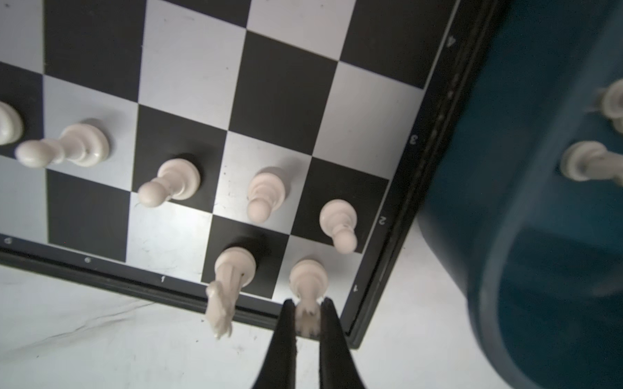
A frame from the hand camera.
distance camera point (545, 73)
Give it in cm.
6.0
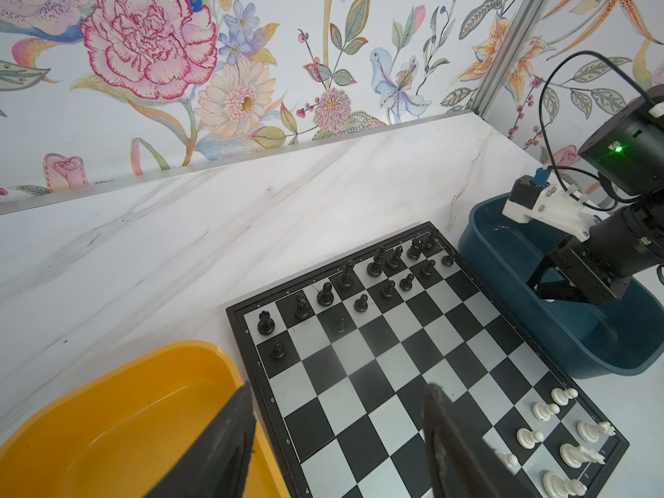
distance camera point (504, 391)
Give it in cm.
30.3
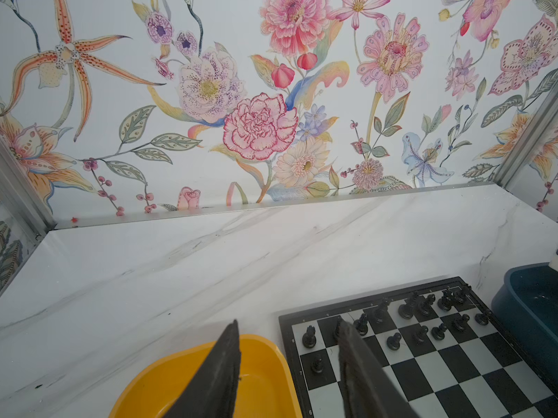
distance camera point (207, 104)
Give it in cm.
44.5
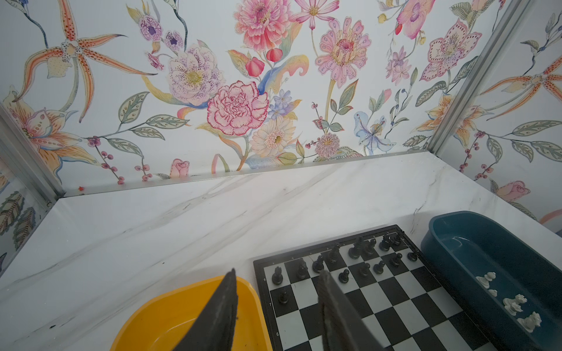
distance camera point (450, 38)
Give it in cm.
56.2
